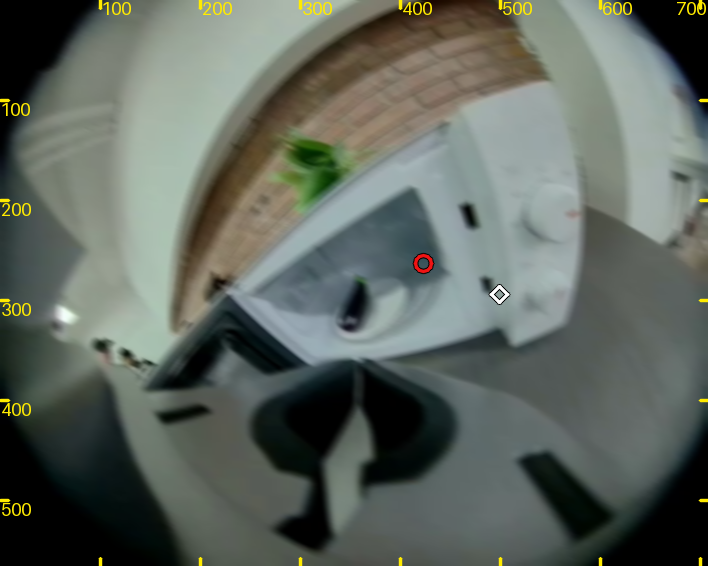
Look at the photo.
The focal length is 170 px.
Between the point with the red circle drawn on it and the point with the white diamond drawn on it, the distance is 0.21 metres.
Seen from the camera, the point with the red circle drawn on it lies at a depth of 0.34 metres.
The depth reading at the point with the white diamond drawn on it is 0.14 metres.
